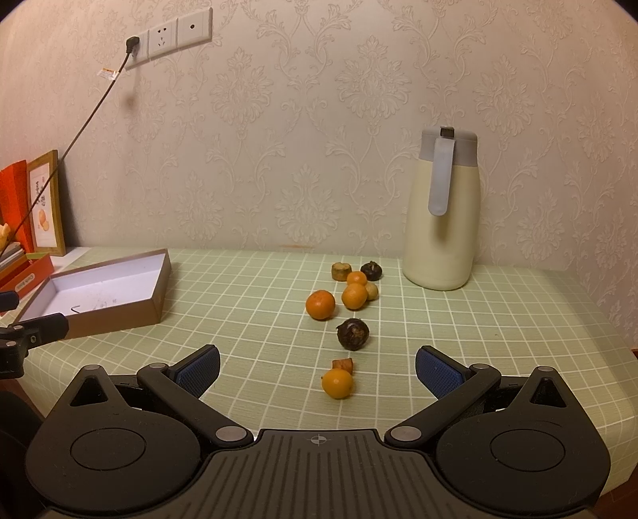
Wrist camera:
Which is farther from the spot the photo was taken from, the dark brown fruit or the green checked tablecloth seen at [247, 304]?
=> The green checked tablecloth.
